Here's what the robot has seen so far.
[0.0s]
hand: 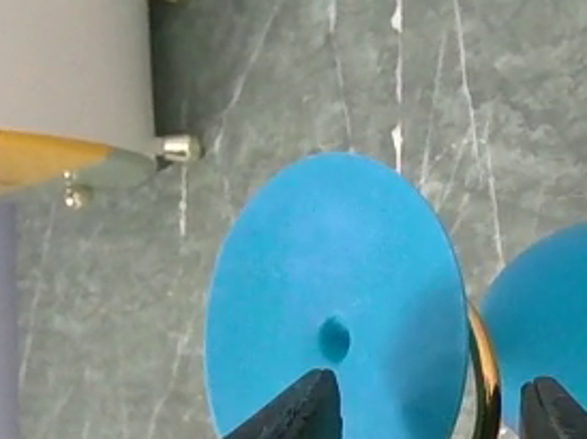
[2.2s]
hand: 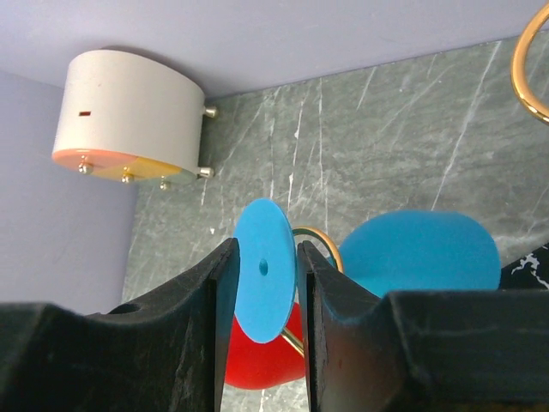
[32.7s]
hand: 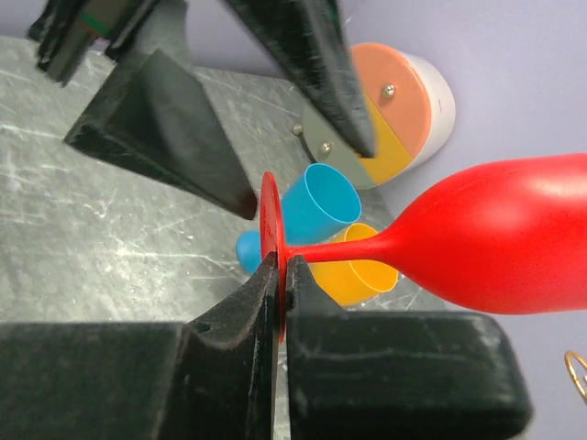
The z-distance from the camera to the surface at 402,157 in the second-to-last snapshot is 43.1 cm.
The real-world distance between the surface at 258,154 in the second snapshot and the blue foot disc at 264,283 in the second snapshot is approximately 45.0 cm.
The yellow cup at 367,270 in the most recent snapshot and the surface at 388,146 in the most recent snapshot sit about 25.1 cm from each other.
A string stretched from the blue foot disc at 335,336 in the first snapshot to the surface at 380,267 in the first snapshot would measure 2.1 cm.
